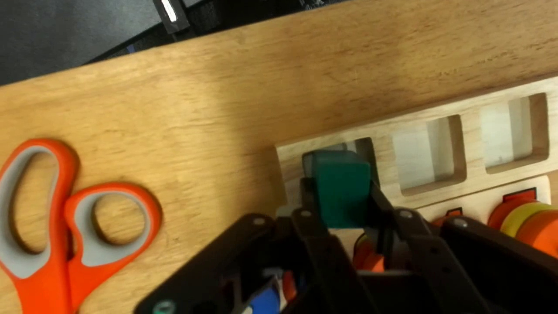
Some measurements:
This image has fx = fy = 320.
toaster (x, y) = No toaster visible
Euclidean point (x=147, y=292)–the dark-green block seen at (x=344, y=191) = 5.1 in
